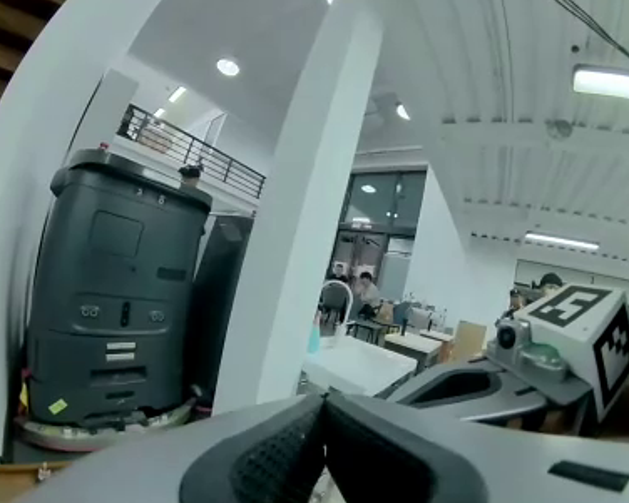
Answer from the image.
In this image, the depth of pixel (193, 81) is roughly 13.7 feet.
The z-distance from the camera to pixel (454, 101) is 6.5 feet.
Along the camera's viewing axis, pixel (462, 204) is 13.0 feet out.
